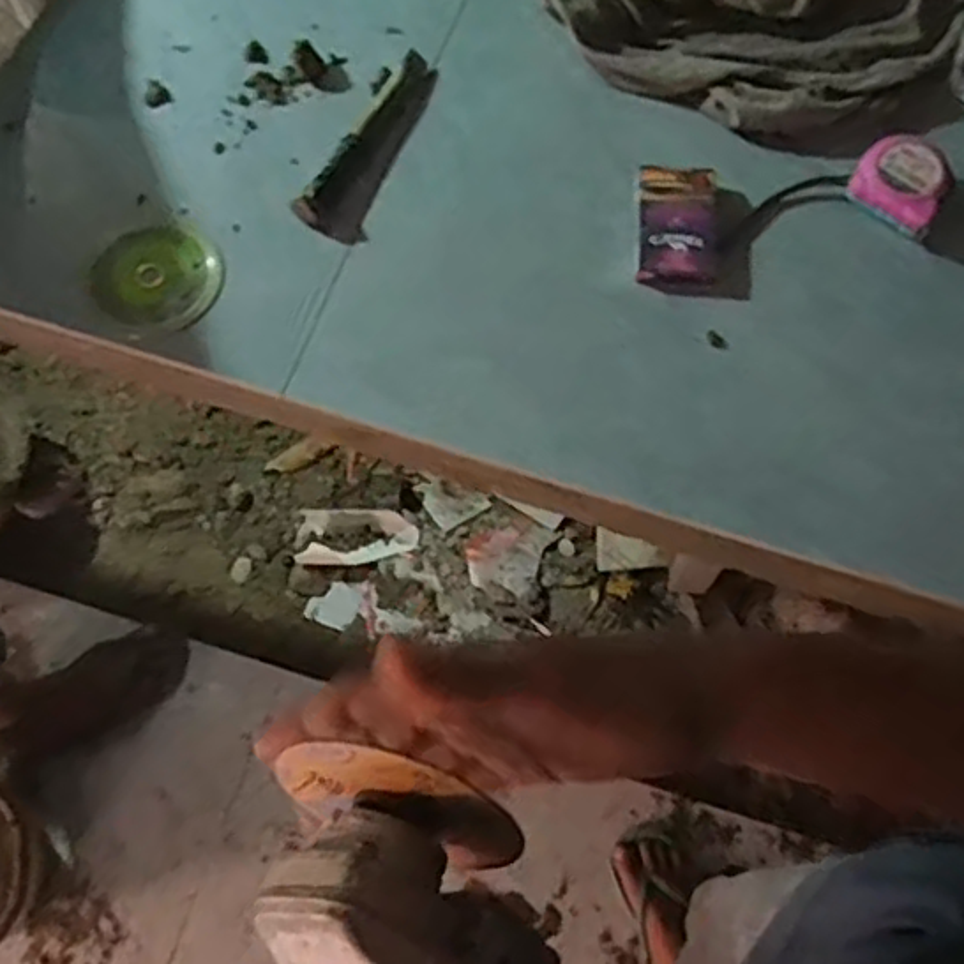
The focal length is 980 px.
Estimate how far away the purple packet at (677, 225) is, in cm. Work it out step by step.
Edges: (676, 168), (676, 286)
Actual size: about 8.9 cm
Size in the image = 286 - 168 = 118 px
Distance from the camera = focal length * actual size / size in the image = 980 * 8.9 / 118 = 73.9 cm
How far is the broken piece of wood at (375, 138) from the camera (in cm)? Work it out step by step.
Edges: (435, 68), (310, 228)
Actual size: about 15.9 cm
Size in the image = sqrt((435 - 310)^2 + (228 - 68)^2) = 203 px
Distance from the camera = focal length * actual size / size in the image = 980 * 15.9 / 203 = 76.8 cm
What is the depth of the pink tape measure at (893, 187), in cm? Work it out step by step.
Edges: (862, 153), (942, 205)
Actual size: about 7.2 cm
Size in the image = sqrt((942 - 862)^2 + (205 - 153)^2) = 95 px
Distance from the camera = focal length * actual size / size in the image = 980 * 7.2 / 95 = 74.3 cm
